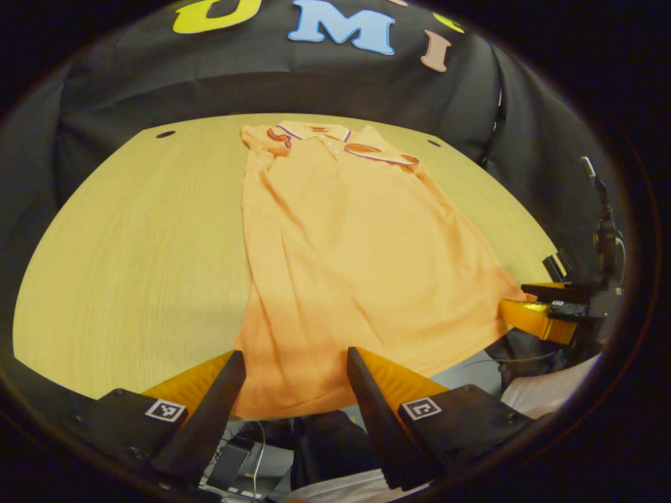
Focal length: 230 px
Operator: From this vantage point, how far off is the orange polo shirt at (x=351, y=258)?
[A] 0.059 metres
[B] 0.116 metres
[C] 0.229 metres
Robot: [C]
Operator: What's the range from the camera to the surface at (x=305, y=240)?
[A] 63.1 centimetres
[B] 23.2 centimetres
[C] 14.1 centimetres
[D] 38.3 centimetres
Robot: [B]
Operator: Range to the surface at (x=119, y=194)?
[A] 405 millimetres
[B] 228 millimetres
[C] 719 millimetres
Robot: [B]
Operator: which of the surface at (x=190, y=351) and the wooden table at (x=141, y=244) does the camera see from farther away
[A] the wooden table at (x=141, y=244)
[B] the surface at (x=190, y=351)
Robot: [A]
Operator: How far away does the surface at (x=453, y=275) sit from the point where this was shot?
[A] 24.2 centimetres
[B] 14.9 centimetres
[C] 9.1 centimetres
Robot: [A]
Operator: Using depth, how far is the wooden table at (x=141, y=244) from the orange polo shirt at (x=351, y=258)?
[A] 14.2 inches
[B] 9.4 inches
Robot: [B]
